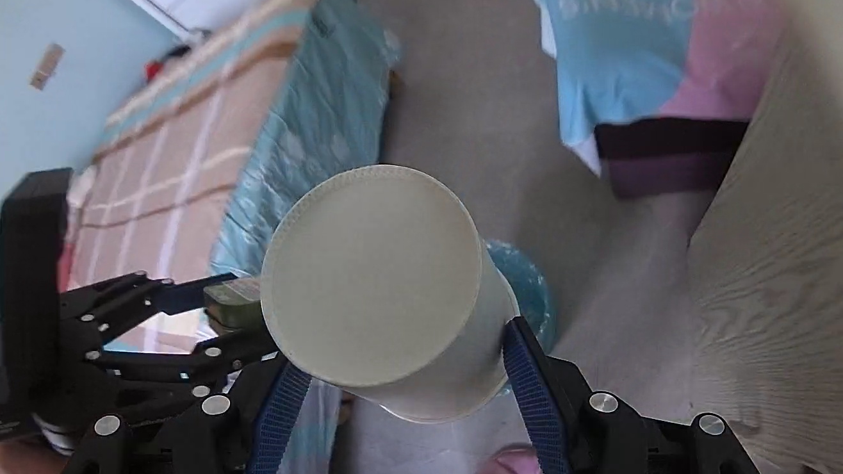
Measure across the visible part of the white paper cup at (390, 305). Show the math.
True size ≈ 5.1 cm
Endpoints: (349, 391), (447, 188)
Apparent size = √((447 − 349)² + (391 − 188)²) = 225 px
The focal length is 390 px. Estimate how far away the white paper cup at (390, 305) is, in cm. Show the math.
Distance = focal length × true size ÷ apparent size = 390 × 5.1 ÷ 225 = 8.8 cm
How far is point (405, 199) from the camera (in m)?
0.092
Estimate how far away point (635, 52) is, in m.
0.447
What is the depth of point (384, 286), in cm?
8.6
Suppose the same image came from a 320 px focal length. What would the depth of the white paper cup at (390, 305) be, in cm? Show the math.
Distance = focal length × true size ÷ apparent size = 320 × 5.1 ÷ 225 = 7.3 cm
